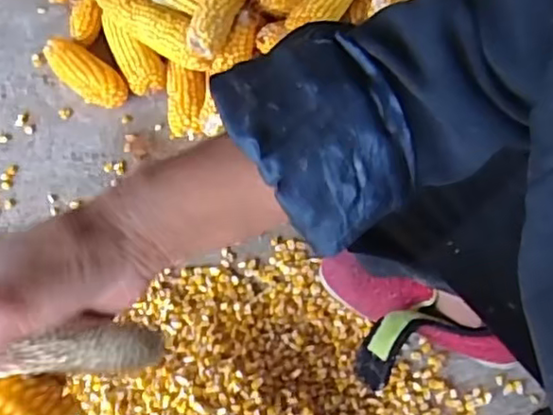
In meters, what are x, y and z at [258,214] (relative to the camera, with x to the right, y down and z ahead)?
(-0.009, 0.003, 0.323)

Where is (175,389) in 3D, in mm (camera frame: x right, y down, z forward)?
(-101, 182, 640)

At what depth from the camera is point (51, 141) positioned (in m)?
0.81

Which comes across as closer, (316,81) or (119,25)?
(316,81)

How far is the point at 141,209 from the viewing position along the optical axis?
0.30 meters

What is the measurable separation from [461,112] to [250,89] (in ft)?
0.34

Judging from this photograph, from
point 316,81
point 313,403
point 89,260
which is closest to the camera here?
point 89,260

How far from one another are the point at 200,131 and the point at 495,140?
1.686ft

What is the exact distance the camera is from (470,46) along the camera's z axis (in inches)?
11.74

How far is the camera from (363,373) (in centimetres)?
62.4

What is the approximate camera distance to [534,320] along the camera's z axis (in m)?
0.28

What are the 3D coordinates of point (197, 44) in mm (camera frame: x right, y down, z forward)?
(-92, -190, 728)

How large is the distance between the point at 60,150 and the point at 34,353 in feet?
1.85

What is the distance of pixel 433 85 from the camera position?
0.30 metres

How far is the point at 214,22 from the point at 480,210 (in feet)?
1.43

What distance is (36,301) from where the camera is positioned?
26.3 centimetres

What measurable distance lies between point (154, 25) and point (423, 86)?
0.54m

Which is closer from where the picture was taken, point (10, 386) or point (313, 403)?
point (10, 386)

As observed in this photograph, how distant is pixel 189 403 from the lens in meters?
0.62

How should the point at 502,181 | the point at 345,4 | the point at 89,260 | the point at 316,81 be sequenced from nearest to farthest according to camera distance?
the point at 89,260
the point at 316,81
the point at 502,181
the point at 345,4

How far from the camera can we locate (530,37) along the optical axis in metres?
0.28

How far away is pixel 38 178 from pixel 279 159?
575 mm

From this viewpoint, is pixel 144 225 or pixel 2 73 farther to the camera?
pixel 2 73
